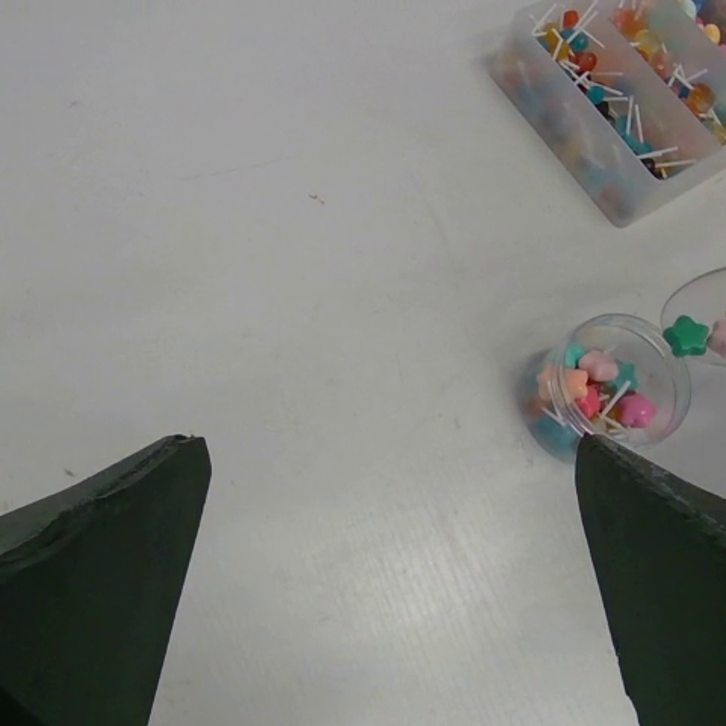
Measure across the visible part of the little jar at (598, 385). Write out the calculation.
Actual size: about 7.8 cm
Opposite edges: (566, 339), (641, 445)
Size in the image = sqrt((641 - 566)^2 + (445 - 339)^2) = 130 px
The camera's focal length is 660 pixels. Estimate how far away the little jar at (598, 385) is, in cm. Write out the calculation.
Depth = focal length * actual size / size in the image = 660 * 7.8 / 130 = 39.6 cm
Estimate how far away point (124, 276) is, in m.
0.415
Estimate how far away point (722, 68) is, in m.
0.515
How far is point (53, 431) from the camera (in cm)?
37.4
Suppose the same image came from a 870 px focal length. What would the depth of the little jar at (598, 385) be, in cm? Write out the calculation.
Depth = focal length * actual size / size in the image = 870 * 7.8 / 130 = 52.2 cm
